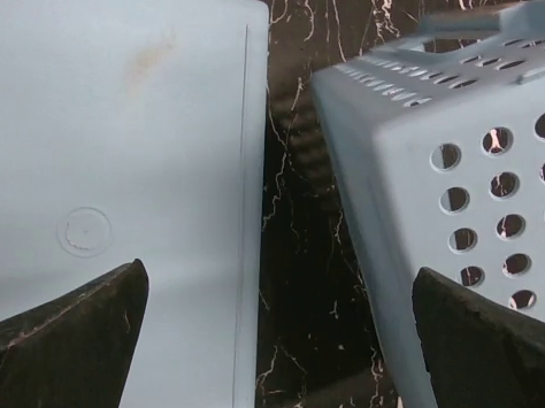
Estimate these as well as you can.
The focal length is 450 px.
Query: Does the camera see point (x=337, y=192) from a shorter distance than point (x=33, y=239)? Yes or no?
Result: no
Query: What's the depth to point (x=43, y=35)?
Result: ~215 millimeters
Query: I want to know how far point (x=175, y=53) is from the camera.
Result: ~240 millimeters
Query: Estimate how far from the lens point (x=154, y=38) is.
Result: ~236 millimeters
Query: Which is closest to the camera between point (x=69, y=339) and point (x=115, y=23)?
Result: point (x=69, y=339)
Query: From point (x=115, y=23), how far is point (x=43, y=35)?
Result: ~34 millimeters
